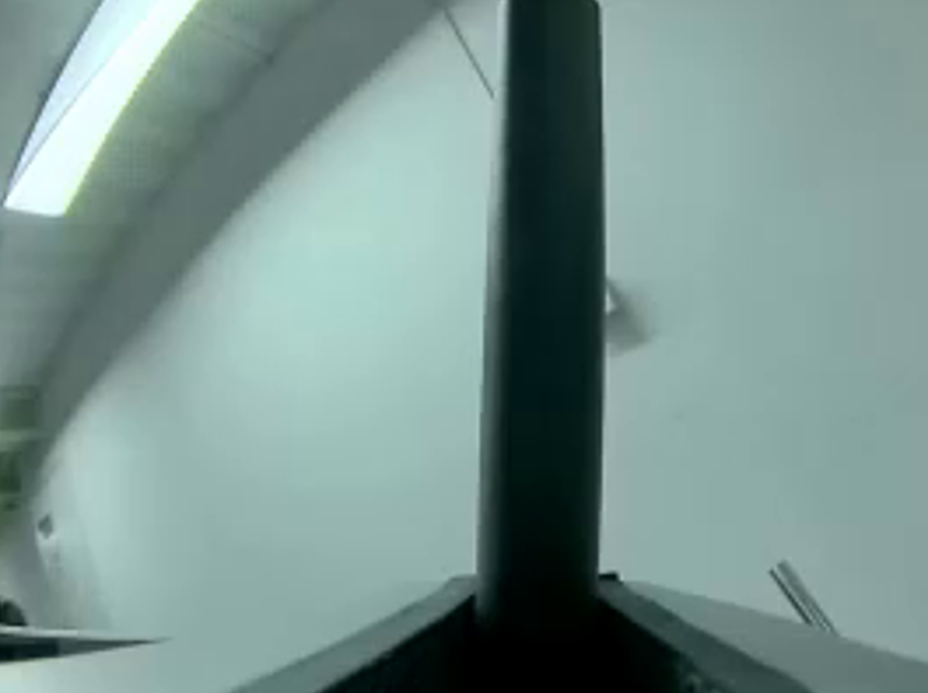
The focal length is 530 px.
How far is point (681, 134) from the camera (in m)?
0.972
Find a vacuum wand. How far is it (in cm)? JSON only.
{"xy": [544, 292], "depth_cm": 9.3}
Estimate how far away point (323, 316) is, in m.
1.351
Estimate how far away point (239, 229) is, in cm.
154.6
